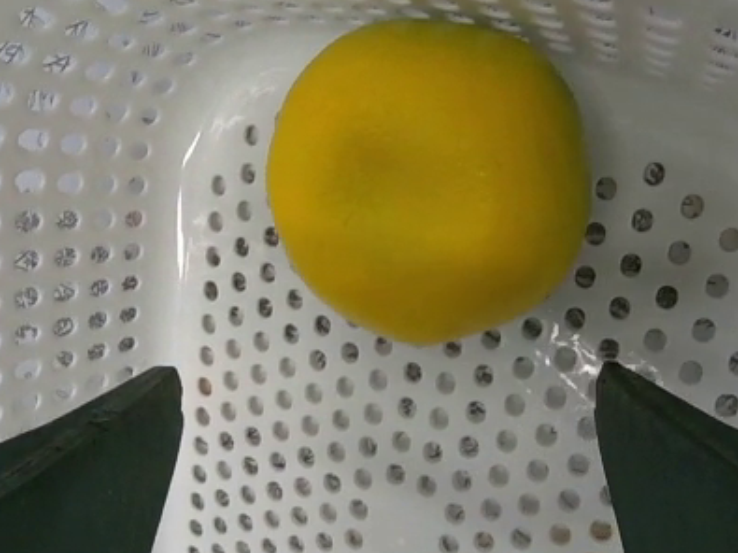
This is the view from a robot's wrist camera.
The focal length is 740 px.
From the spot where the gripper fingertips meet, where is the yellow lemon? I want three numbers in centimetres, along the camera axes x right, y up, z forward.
(0.8, 4.2, -0.2)
